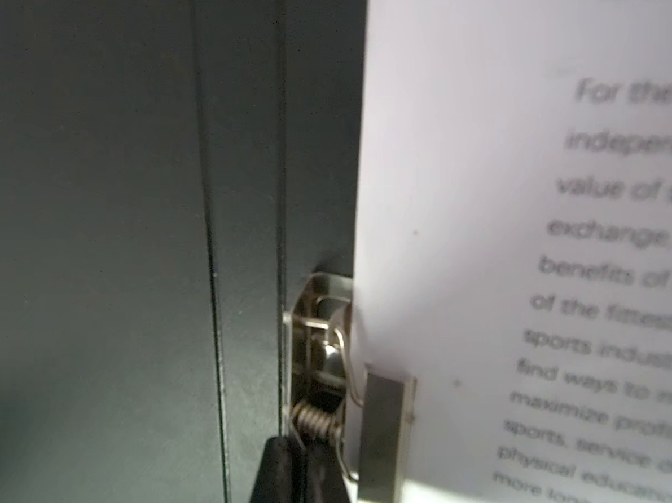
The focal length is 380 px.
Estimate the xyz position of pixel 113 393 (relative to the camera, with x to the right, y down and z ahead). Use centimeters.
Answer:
(-8.3, 4.9, 13.3)

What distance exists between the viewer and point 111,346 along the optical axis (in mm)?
126

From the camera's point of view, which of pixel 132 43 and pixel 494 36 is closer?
pixel 494 36

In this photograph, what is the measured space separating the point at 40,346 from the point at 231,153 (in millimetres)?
117

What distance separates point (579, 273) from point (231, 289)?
0.263 feet

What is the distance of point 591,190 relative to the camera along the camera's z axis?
6.4cm

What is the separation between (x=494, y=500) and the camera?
86 millimetres

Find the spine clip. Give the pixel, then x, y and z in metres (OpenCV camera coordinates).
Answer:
(326, 361), at (-0.003, 0.024, 0.090)

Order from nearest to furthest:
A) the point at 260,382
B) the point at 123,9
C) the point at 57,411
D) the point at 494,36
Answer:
the point at 494,36
the point at 123,9
the point at 260,382
the point at 57,411

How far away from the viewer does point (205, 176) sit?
0.309ft

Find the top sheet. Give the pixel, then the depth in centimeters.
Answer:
(583, 208), 6.5 centimeters

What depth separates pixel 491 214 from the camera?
0.070 meters

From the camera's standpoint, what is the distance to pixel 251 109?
3.32 inches

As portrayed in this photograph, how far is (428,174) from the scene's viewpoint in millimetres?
71

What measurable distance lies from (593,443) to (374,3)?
85 mm

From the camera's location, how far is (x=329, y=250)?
0.092 meters

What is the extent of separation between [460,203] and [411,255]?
1.3cm

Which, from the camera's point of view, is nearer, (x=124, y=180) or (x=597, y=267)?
(x=597, y=267)

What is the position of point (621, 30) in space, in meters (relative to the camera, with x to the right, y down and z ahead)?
(0.040, -0.030, 0.057)
